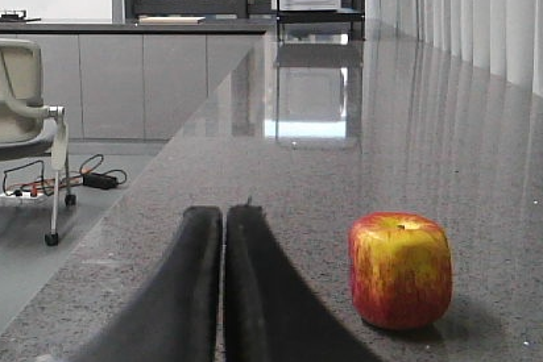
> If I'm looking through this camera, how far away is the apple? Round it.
Approximately 0.39 m.
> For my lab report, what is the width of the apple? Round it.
Approximately 0.06 m.
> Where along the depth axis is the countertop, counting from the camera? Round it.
Approximately 0.87 m.
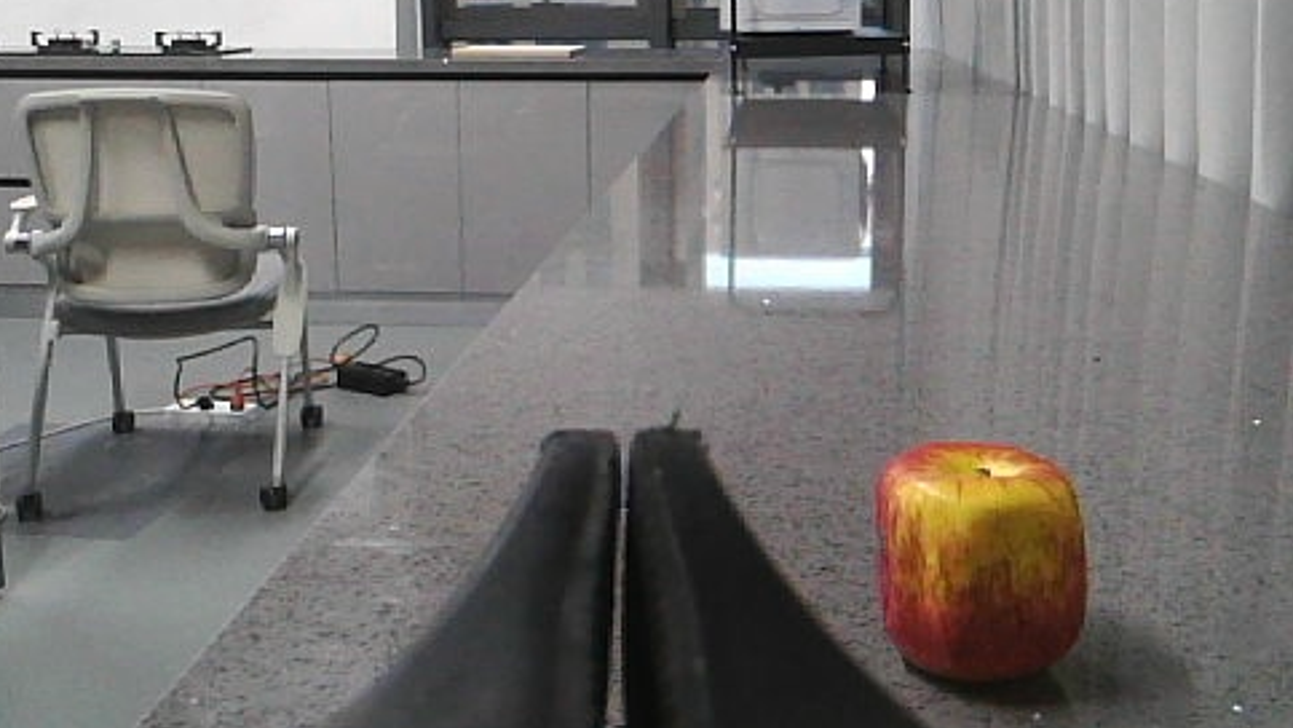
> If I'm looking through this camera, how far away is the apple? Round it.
Approximately 0.39 m.
